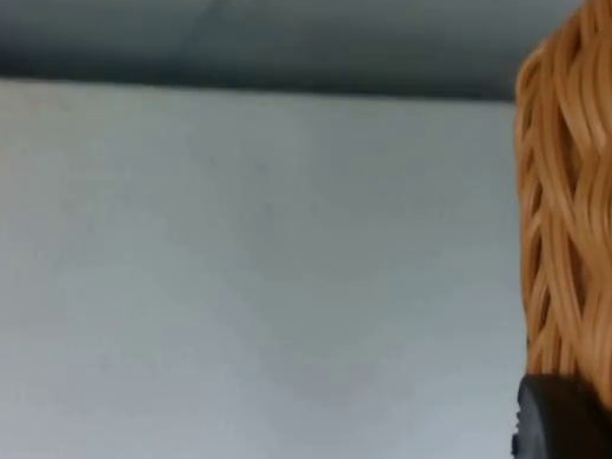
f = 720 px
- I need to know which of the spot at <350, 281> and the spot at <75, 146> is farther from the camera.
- the spot at <350, 281>
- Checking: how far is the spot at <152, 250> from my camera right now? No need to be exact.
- about 11 inches
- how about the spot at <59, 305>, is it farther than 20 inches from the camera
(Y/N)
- N
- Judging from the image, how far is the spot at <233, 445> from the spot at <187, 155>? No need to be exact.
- about 5 inches
